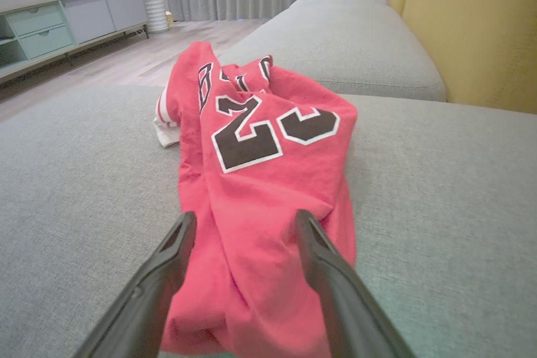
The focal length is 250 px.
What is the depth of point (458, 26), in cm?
50.9
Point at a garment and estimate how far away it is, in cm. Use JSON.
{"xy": [261, 164], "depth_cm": 16.5}
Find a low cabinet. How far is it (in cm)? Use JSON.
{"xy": [3, 45], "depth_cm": 164.4}
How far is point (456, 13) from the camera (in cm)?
52.8
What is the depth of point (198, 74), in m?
0.25
